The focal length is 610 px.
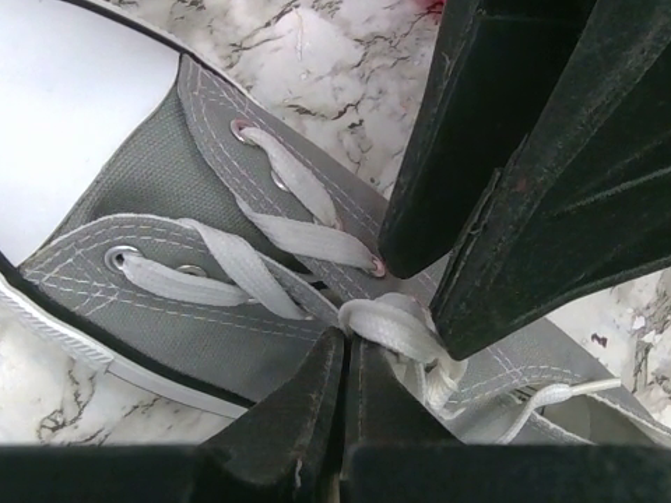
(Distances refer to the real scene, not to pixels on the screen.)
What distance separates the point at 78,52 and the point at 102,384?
9.4 cm

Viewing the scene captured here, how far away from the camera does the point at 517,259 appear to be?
11.5cm

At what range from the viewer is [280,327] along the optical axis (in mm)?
165

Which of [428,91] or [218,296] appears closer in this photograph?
[428,91]

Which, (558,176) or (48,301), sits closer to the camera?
(558,176)

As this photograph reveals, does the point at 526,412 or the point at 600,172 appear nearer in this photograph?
the point at 600,172

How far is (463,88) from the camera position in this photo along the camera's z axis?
0.126m

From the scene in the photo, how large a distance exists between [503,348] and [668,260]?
6.5 cm

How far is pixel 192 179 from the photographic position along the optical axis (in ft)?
0.520

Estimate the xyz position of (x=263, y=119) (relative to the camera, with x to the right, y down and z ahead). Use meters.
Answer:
(-0.020, -0.037, 0.174)

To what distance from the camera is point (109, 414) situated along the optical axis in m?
0.185

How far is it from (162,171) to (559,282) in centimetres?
9.9

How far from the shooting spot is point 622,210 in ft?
0.389

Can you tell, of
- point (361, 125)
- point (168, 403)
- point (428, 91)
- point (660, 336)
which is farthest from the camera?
point (660, 336)

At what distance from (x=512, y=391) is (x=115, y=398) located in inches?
4.64

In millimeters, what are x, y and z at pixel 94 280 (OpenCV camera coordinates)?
(-60, 7, 156)

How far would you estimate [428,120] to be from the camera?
13.1 centimetres

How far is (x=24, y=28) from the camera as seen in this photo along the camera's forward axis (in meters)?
0.150

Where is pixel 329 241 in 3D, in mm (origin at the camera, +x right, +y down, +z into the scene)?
(-1, -3, 158)

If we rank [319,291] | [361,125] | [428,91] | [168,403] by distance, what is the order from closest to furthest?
[428,91] < [319,291] < [168,403] < [361,125]

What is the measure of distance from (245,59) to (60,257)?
0.100 m

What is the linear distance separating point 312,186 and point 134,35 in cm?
6.1

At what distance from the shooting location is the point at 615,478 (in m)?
0.031
